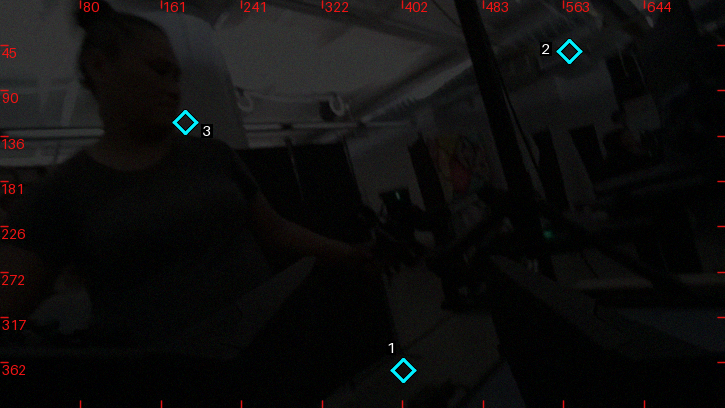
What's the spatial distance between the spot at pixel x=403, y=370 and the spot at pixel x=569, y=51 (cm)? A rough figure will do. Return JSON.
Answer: {"answer_cm": 464}
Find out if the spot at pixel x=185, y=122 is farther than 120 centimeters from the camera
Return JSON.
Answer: {"answer": true}
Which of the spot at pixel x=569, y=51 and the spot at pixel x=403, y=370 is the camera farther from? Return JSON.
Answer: {"answer": "spot at pixel x=569, y=51"}
